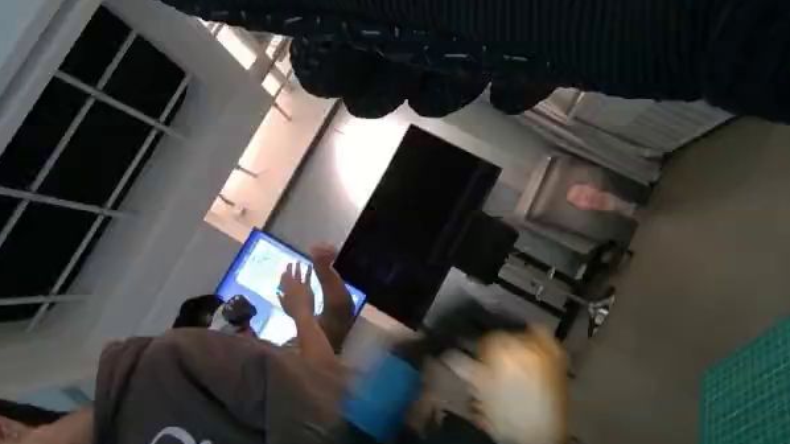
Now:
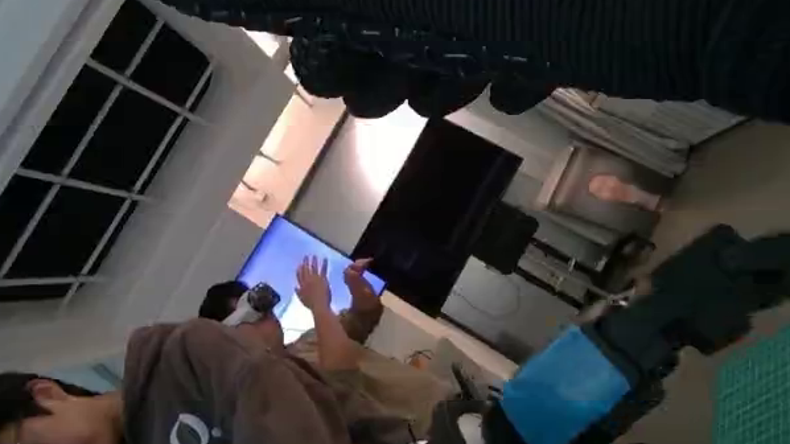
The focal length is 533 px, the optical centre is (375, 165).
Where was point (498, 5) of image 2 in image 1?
on the gripper
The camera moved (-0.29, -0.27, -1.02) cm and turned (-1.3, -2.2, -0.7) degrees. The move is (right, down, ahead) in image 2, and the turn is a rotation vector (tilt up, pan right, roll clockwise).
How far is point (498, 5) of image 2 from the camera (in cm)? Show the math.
Match in image 1: it moves with the camera, so can't triangulate
Estimated depth ≈ 6.8 cm
